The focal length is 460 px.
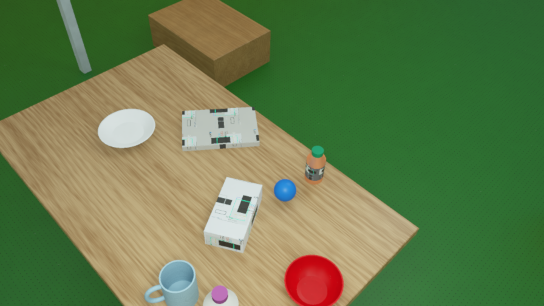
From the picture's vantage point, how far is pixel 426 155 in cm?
213.3

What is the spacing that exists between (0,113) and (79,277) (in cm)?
104.5

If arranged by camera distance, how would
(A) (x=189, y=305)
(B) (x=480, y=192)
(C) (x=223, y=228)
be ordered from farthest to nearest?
(B) (x=480, y=192) > (C) (x=223, y=228) > (A) (x=189, y=305)

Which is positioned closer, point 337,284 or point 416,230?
point 337,284

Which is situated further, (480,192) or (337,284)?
(480,192)

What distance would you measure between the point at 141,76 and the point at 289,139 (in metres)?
0.544

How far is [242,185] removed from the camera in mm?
1135

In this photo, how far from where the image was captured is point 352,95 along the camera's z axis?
2404mm

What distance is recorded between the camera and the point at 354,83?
2472 mm

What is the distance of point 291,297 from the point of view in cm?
95.3

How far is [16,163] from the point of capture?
1231 millimetres

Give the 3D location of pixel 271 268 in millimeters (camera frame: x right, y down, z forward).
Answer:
(-2, 260, 1048)

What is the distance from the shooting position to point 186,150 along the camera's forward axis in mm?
1280

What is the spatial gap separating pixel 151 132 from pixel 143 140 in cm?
3.8

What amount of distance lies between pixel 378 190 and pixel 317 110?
0.549 m

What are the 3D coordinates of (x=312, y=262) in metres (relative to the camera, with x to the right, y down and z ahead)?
(0.091, 0.243, 1.029)

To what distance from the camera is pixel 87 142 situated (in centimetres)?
128.8
